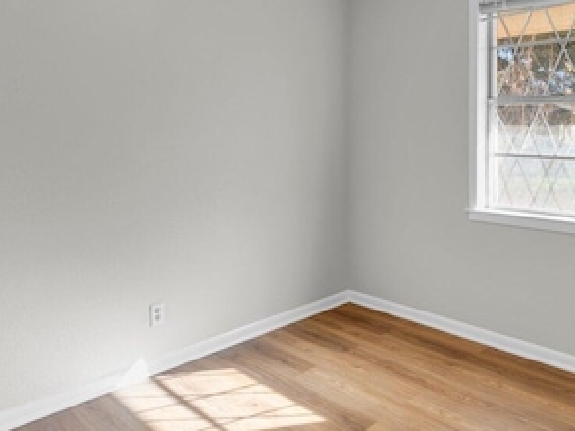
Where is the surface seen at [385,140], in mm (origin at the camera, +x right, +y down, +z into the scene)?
(709, -541, 3727)

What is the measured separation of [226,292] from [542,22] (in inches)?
97.8

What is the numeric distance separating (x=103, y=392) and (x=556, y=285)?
7.96ft

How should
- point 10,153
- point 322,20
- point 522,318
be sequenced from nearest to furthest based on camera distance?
1. point 10,153
2. point 522,318
3. point 322,20

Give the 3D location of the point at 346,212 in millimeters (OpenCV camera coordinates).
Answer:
(469, -38, 4091)

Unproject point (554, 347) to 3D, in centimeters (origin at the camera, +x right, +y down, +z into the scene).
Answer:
(149, 73, 295)

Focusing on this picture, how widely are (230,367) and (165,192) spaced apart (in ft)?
3.37

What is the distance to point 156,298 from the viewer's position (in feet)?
10.4

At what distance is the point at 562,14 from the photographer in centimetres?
273

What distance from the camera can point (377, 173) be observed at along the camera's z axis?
3.82 meters

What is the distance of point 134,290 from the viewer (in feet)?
10.1

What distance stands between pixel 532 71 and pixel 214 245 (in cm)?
216

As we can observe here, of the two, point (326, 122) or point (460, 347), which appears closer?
point (460, 347)

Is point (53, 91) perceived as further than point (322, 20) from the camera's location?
No

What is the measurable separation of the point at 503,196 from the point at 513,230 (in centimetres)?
25

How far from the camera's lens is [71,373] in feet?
9.59

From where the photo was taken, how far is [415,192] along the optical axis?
11.8 ft

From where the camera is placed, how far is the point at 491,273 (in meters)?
3.20

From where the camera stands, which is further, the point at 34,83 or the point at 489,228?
the point at 489,228

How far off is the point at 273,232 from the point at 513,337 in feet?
5.31

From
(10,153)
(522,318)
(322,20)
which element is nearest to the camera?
(10,153)

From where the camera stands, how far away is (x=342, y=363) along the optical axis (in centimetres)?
318

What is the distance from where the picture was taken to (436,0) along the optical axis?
3.25 metres
